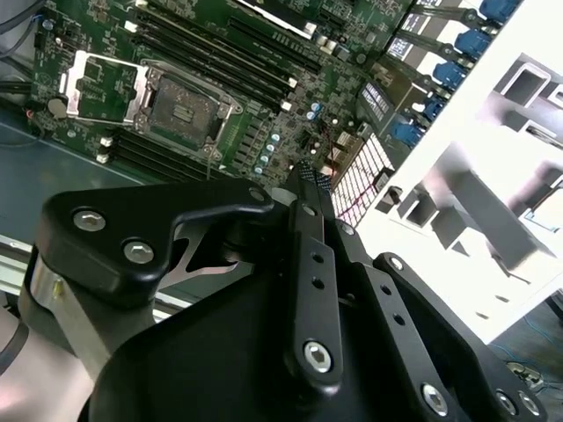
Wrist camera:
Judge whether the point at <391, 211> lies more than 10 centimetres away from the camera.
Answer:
Yes
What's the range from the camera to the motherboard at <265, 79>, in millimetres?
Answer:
Looks like 324 millimetres.
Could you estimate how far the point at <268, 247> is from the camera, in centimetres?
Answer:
The point at <268, 247> sits about 10.9 centimetres away.
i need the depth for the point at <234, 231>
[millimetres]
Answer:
That's 107 millimetres.
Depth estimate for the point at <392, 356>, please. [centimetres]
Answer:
It's about 7.0 centimetres away.
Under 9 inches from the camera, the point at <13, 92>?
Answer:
No
